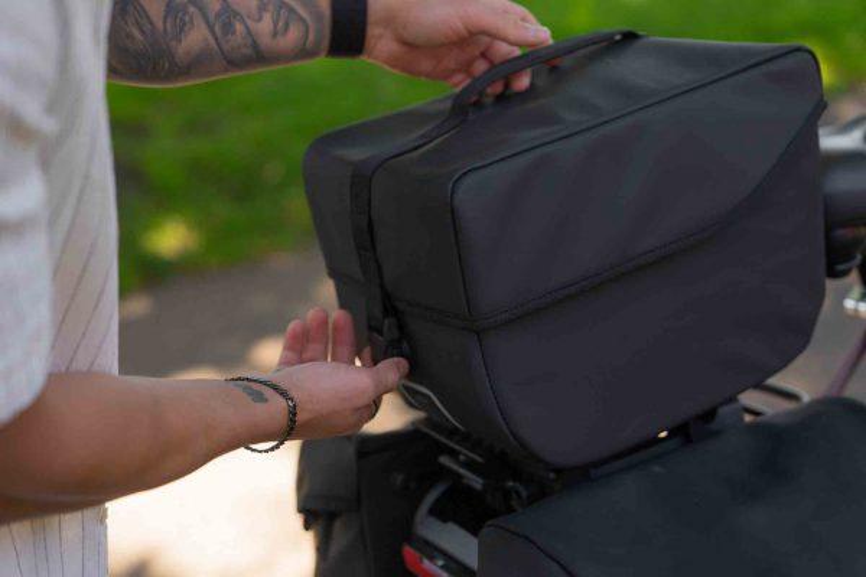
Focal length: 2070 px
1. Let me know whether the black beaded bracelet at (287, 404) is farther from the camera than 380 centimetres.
no
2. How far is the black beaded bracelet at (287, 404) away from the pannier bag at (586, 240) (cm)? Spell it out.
twenty-seven centimetres
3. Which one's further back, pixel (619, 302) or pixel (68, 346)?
pixel (619, 302)
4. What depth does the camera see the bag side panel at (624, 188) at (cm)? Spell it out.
one hundred sixty-five centimetres
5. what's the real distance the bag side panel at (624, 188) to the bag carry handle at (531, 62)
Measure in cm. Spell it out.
seventeen centimetres
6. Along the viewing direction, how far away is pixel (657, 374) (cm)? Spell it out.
one hundred seventy centimetres
